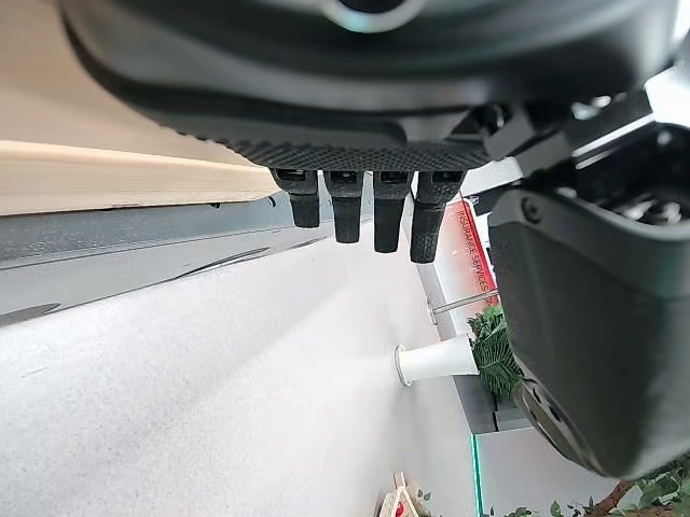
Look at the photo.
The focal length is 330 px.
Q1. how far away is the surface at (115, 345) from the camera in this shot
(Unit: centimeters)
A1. 55.2

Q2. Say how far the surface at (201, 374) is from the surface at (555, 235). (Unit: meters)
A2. 0.771

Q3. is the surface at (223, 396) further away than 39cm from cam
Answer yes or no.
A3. yes

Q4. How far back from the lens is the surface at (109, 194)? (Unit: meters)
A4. 0.189

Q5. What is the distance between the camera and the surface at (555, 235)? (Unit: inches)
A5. 2.2

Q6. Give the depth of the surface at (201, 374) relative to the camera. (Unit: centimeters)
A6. 69.2

